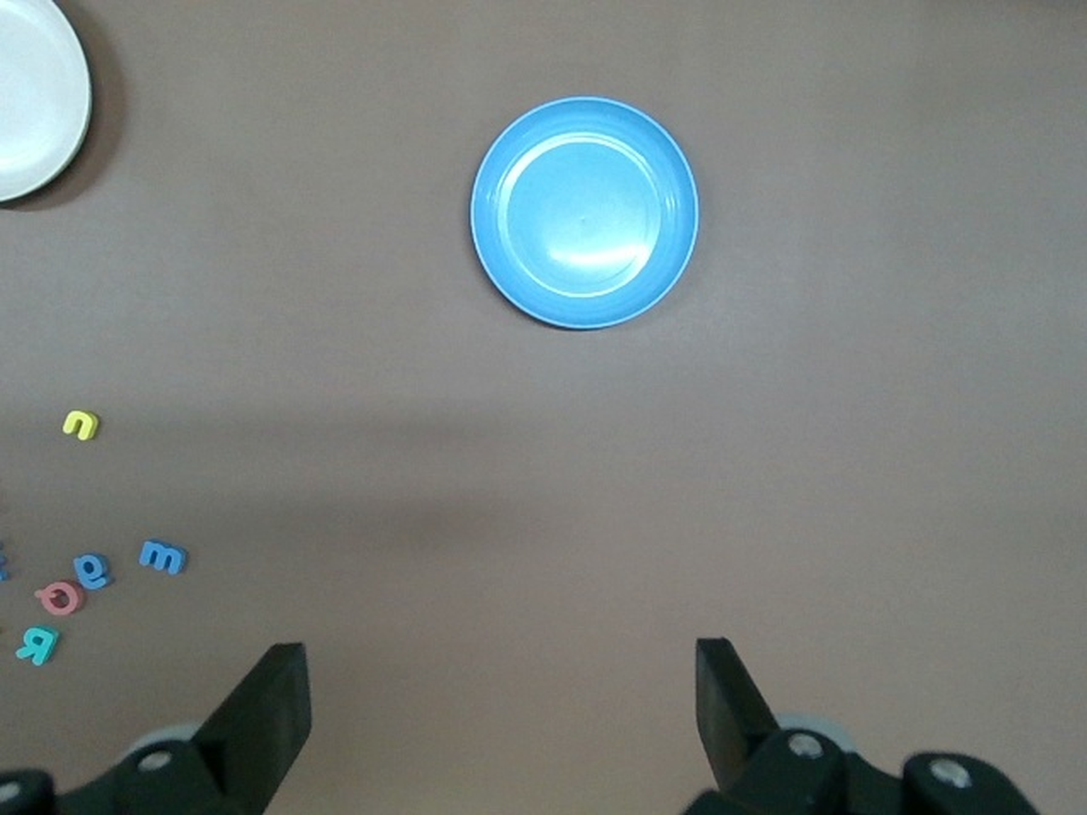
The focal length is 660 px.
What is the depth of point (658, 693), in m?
0.635
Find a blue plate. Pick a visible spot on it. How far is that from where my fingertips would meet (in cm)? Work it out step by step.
Where the fingertips would meet: at (503, 649), depth: about 16.4 cm
Blue plate: at (583, 196), depth: about 58.6 cm
Ahead = object depth - fingertip depth = 58.6 - 16.4 = 42.2 cm
Right of the fingertips: about 4.3 cm
Down from the fingertips: about -25.1 cm
Straight-line distance = sqrt(ahead^2 + right^2 + down^2) = sqrt(42.2^2 + 4.3^2 + (-25.1)^2) = 49.3 cm
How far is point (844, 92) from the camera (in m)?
0.585
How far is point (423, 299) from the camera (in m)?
0.595
